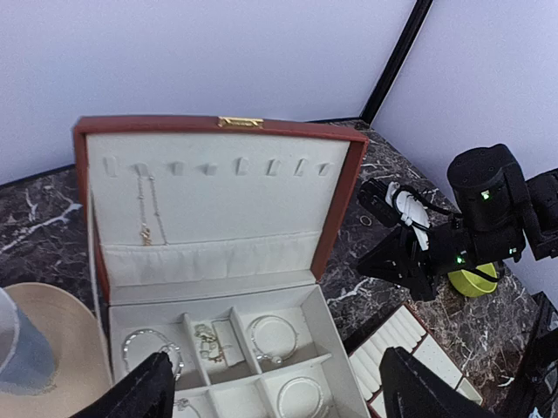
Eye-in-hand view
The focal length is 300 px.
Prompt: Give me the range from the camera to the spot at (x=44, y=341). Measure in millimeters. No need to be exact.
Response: 209

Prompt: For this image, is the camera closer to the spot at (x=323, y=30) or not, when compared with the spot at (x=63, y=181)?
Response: no

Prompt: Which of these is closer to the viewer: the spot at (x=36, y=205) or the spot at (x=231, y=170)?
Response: spot at (x=231, y=170)

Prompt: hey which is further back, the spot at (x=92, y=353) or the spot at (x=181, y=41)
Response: spot at (x=181, y=41)

